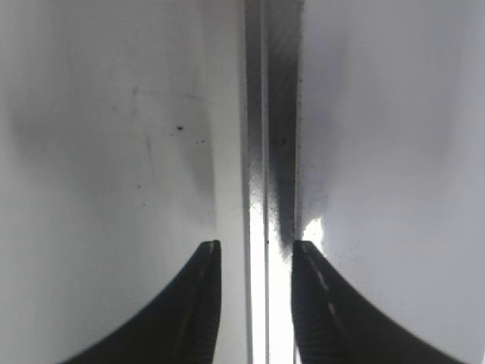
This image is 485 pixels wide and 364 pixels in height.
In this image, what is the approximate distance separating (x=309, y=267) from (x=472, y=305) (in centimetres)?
8.1

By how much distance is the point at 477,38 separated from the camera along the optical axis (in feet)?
0.350

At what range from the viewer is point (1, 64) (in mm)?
116

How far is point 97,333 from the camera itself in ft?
0.490

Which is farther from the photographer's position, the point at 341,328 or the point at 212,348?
the point at 212,348

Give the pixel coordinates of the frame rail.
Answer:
(257, 152)

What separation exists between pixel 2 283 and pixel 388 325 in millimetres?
140

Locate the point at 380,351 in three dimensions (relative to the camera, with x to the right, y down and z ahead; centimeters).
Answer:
(2.4, 3.1, 6.4)

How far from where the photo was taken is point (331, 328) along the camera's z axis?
0.240 ft

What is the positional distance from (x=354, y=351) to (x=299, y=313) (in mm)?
42

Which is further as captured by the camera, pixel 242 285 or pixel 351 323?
pixel 242 285

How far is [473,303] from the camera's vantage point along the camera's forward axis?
0.137m

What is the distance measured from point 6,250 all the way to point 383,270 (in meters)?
0.137

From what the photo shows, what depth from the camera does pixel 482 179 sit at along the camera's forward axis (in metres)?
0.121

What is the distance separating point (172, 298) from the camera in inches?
3.33

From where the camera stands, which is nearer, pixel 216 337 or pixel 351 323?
pixel 351 323

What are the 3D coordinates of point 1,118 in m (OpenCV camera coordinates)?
(-0.078, -0.017, 0.121)

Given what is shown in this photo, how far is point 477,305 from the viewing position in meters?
0.138
